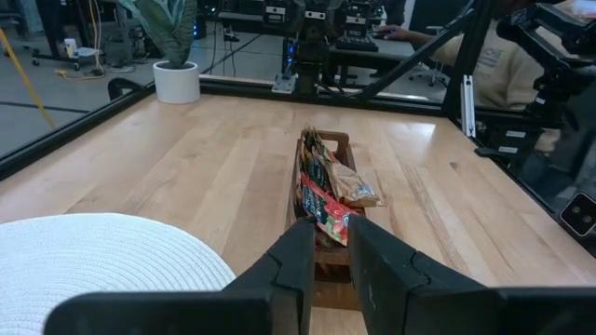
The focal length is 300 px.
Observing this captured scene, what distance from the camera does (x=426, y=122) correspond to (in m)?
0.695

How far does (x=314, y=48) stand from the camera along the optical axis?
68.1cm

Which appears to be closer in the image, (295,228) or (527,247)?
(295,228)

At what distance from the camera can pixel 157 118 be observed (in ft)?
1.930

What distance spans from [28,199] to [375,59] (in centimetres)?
107.4

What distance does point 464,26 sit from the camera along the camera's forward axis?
2.137ft

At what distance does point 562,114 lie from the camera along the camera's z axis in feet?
2.354

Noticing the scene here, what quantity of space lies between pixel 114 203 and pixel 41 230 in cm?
7.1

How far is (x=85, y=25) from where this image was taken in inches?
155.18

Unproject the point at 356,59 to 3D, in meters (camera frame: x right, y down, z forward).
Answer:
(0.208, -0.418, 1.126)

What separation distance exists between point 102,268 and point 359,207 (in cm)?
24.7

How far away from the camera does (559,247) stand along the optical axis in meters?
0.355

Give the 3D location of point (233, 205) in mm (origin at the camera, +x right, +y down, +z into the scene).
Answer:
(-84, 43, 376)

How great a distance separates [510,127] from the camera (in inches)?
29.55

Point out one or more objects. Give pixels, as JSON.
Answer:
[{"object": "person", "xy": [493, 64]}]

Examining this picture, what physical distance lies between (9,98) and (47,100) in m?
0.327

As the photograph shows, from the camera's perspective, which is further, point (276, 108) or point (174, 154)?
point (276, 108)

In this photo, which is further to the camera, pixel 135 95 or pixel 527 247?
pixel 135 95
